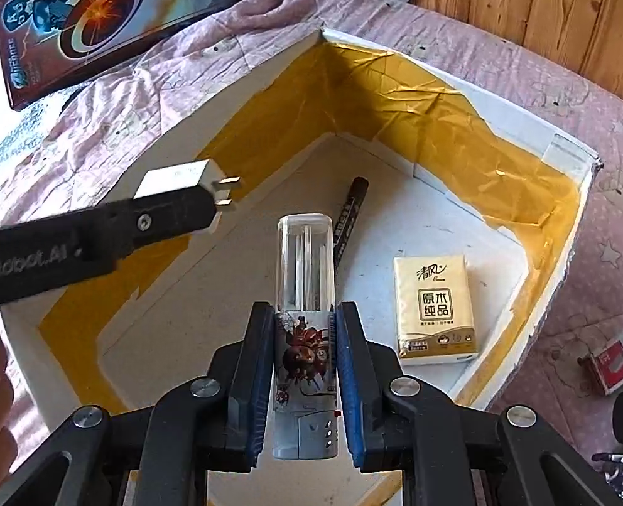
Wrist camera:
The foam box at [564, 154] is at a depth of 19.4 cm.
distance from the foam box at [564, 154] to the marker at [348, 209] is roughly 17.0 cm
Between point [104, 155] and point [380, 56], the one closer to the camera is point [380, 56].
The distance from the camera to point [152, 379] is 26.5 cm.
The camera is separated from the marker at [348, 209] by 30.7 cm.
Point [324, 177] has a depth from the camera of 33.7 cm.
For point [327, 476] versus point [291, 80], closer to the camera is point [327, 476].
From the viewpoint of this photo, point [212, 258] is 31.2 cm away.
